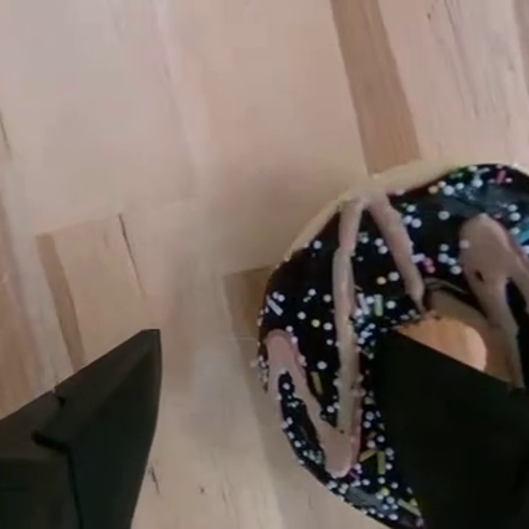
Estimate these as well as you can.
Tell me the sideways offset of the chocolate-iced donut at (x=456, y=293) relative to the end effector.
right by 3.2 centimetres
Up-down offset from the TCP line to the chocolate-iced donut at (x=456, y=293), per the wrist camera?
up by 2.0 centimetres
